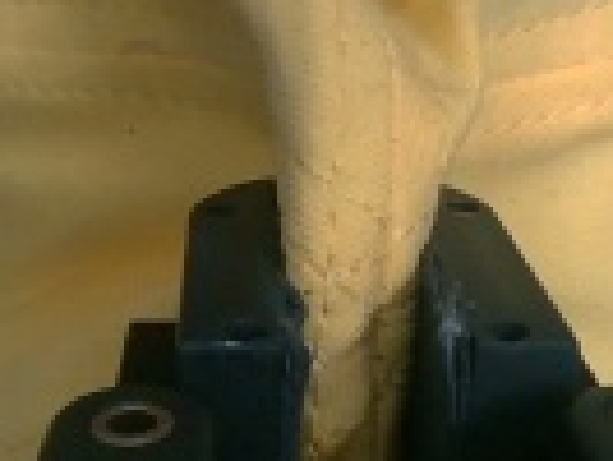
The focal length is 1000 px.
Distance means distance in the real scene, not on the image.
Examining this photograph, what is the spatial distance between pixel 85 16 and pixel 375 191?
0.185 ft

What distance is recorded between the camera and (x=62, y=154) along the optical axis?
0.14 metres

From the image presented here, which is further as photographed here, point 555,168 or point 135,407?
point 555,168

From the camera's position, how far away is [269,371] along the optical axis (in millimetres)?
79

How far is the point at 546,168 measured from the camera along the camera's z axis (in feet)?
0.43

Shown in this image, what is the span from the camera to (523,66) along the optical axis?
0.432 ft

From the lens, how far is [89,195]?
14.4cm

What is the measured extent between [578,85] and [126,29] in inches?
2.32

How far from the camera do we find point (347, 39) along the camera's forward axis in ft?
0.30

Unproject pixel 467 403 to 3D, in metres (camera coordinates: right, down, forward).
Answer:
(0.013, 0.014, 0.080)

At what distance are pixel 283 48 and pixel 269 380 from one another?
3.1cm

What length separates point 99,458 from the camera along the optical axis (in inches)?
2.70

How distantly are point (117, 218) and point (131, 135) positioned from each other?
0.56 inches

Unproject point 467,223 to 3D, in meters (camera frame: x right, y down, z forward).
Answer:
(0.016, -0.001, 0.101)

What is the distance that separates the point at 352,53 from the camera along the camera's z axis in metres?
0.09

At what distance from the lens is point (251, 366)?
0.260 ft

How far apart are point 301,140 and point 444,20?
0.03 meters

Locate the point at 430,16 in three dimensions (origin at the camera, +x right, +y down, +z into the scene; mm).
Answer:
(13, -22, 105)

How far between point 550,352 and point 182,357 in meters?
0.03

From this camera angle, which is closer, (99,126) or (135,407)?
(135,407)
